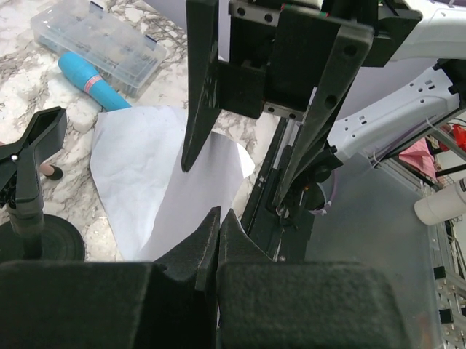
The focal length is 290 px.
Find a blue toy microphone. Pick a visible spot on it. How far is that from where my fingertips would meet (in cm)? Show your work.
Where the fingertips would meet: at (222, 214), depth ≈ 14.9 cm
Blue toy microphone: at (76, 69), depth ≈ 47.6 cm
Ahead = object depth − fingertip depth = 47.6 − 14.9 = 32.7 cm
Right of the fingertips ≈ -26.0 cm
Down from the fingertips ≈ -20.2 cm
Straight-line distance = √(ahead² + right² + down²) = √(32.7² + (-26.0)² + (-20.2)²) = 46.4 cm
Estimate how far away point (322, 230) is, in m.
0.608
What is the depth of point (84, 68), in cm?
48.0
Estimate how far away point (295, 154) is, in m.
0.200
